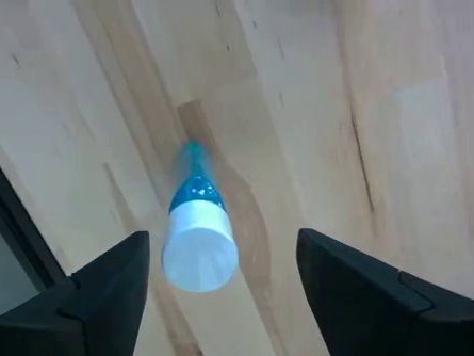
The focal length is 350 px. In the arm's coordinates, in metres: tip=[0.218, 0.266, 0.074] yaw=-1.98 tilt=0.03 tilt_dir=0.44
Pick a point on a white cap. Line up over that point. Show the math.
White cap: pixel (200, 248)
Spot straight below the gripper: (230, 247)
Error right in the picture ≈ -0.010 m
Error up in the picture ≈ 0.003 m
Picture right, in the arm's axes = (cos(yaw), sin(yaw)) = (cos(-1.98), sin(-1.98)) = (-0.398, -0.917)
Picture up, in the arm's axes = (-sin(yaw), cos(yaw)) = (0.917, -0.398)
Move = error right × picture right + error up × picture up = -0.010 × (-0.398, -0.917) + 0.003 × (0.917, -0.398) = (0.007, 0.008) m
New position = tip + move = (0.218, 0.266) + (0.007, 0.008) = (0.225, 0.274) m
Length of the move = √(0.007² + 0.008²) = 0.011 m
Lined up before moving (within 0.02 m)? 0.011 < 0.02, so yes
